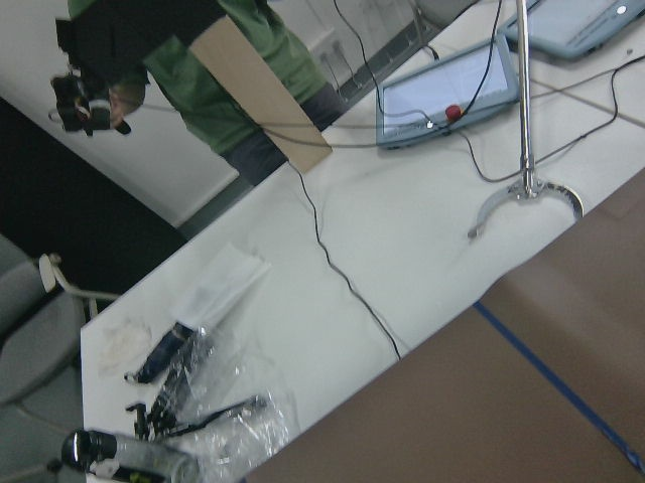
**Question:** Roughly how far is the point at (562, 207) from the point at (566, 289) in the actual scene?
**Answer:** Approximately 8.9in

**Question:** Depth estimate for the point at (76, 59), please.
**Answer:** Approximately 32.2in

**Question:** I'm trying to tell which is farther from the camera, the point at (99, 239) or the point at (272, 302).
**Answer:** The point at (99, 239)

**Question:** hey which is further back, the point at (464, 421) or the point at (381, 274)
**Answer:** The point at (381, 274)

**Question:** Please tell me the depth of the point at (566, 289) as seen from the camera.
**Answer:** Approximately 22.7in

**Question:** Please verify whether the lens is less than 60in from the point at (562, 207).
**Answer:** Yes

**Question:** Determine the distance from the point at (272, 302) to the point at (99, 239).
**Answer:** Approximately 56.3in

**Question:** how far is the point at (76, 59) from the point at (464, 421) in real life
**Answer:** Approximately 33.3in

